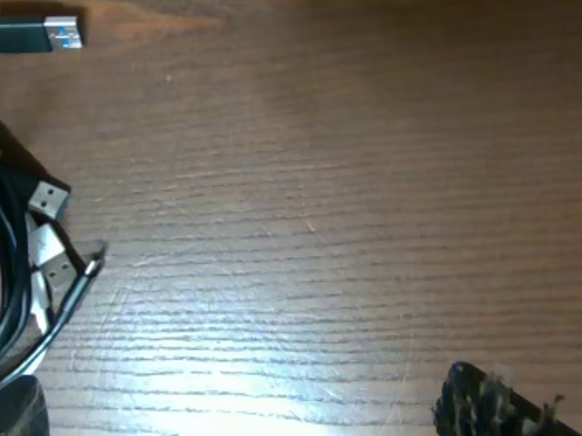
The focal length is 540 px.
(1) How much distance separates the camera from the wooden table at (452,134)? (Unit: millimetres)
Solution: 213 mm
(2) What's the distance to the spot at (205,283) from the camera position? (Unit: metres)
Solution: 0.220 m
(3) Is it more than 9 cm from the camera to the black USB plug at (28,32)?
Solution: yep
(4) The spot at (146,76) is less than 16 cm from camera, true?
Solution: nope
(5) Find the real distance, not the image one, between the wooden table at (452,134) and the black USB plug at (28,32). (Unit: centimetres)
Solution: 16.8 cm
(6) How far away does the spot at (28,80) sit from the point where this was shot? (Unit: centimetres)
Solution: 20.7 cm
